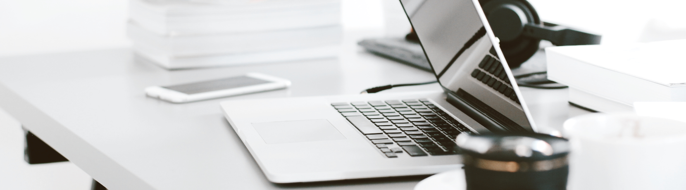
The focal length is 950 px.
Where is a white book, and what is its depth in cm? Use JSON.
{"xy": [234, 40], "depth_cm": 113.6}
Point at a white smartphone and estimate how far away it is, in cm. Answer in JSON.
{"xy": [217, 88], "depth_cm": 95.3}
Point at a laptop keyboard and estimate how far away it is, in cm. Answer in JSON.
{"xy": [404, 126], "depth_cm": 76.3}
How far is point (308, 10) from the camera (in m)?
1.165
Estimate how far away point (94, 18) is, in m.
1.434
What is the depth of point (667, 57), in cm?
80.6
